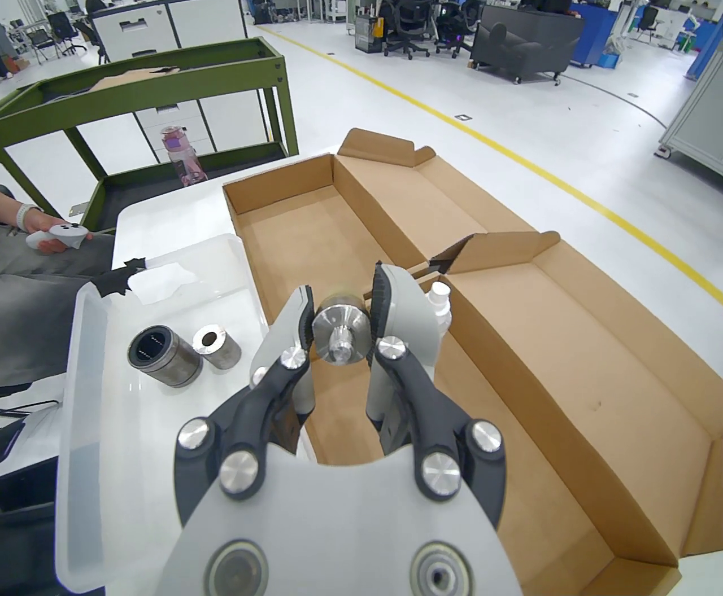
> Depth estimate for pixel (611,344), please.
33 cm
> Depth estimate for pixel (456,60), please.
334 cm
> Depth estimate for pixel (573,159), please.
180 cm
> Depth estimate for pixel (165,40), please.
127 cm
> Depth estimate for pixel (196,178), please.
83 cm
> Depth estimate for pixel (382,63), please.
325 cm
